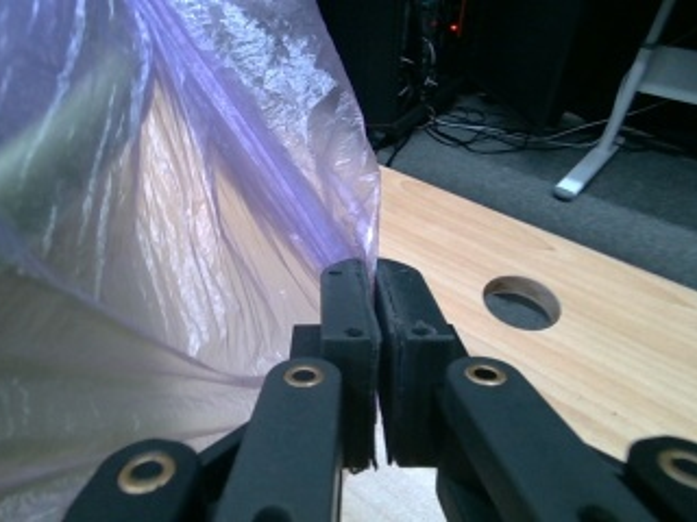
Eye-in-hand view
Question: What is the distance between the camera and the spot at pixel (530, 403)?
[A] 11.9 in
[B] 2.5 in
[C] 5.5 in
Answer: B

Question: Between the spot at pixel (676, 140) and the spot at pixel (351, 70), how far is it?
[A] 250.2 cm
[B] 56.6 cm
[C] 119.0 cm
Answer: C

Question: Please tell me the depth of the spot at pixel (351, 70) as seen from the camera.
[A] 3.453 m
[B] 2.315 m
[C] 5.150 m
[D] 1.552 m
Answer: D

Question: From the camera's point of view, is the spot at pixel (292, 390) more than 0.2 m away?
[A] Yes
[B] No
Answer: B

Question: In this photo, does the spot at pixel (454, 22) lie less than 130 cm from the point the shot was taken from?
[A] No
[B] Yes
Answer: A

